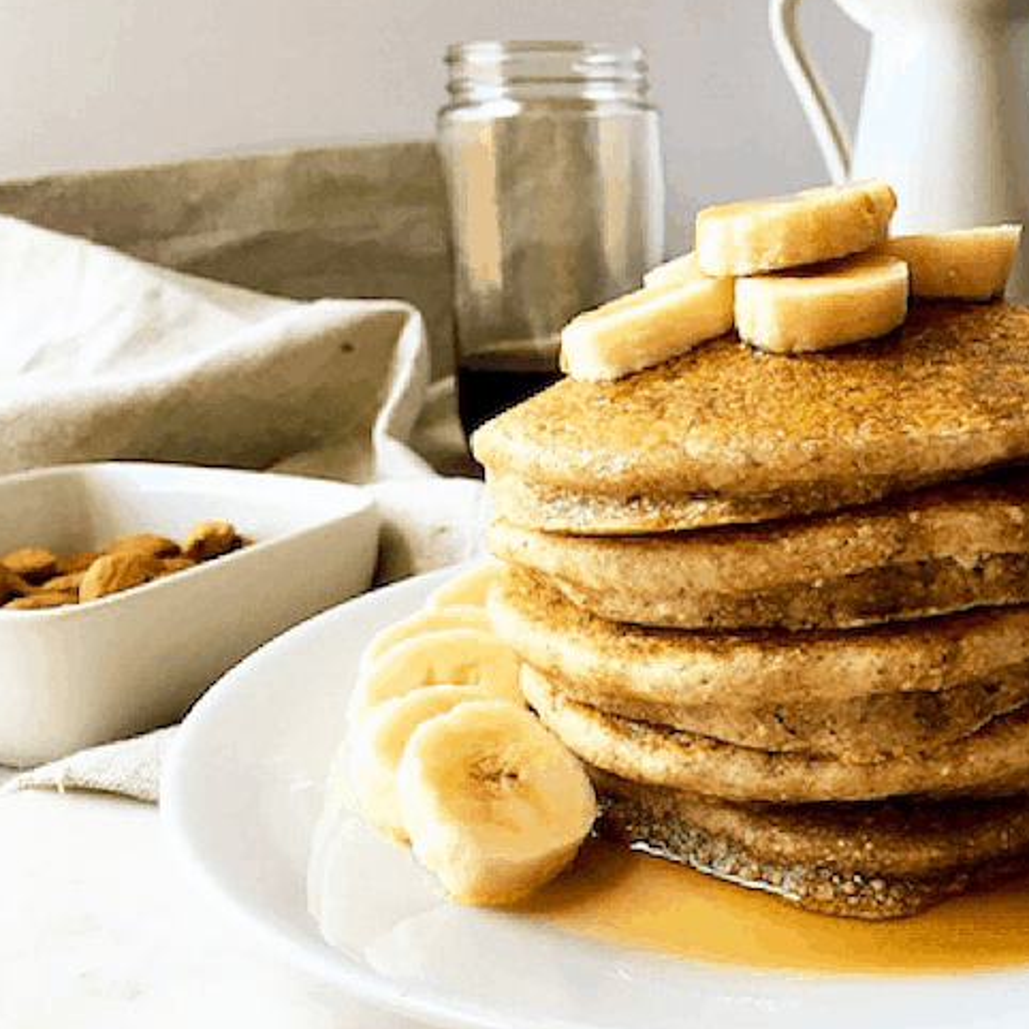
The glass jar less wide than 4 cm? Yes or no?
No
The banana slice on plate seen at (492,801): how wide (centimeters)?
3.2
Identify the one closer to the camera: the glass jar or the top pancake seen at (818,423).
top pancake
